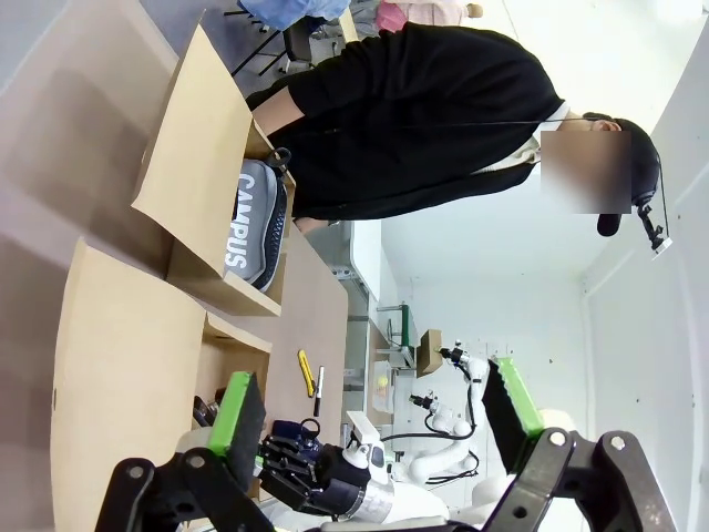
How far back from the lens is the surface at [661, 85]?
2.075 m
Please report the distance between the lens and the surface at [80, 104].
0.320 m
Distance of the surface at [192, 346] from the lens?
0.381 m
the depth at the surface at [552, 41]?
2.099 m
